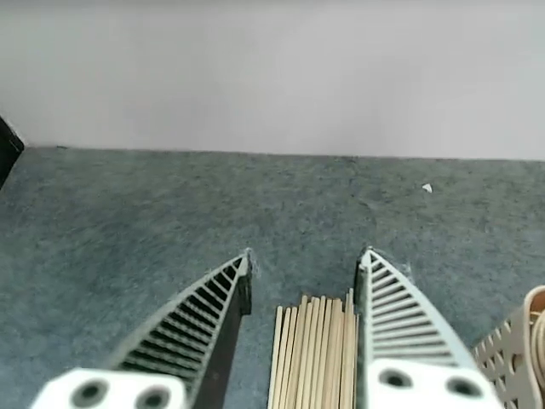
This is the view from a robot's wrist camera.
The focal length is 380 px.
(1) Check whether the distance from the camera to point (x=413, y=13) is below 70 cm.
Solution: Yes
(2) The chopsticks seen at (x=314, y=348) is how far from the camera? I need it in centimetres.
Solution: Depth: 36.1 cm.
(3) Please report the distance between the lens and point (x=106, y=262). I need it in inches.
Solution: 17.4 in or so.
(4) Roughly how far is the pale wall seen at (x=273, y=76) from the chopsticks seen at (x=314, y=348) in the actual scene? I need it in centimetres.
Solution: 28.1 cm
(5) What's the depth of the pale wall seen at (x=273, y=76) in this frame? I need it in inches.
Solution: The camera is 16.3 in from the pale wall seen at (x=273, y=76).
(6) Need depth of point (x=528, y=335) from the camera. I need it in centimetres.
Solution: Roughly 21.5 cm.
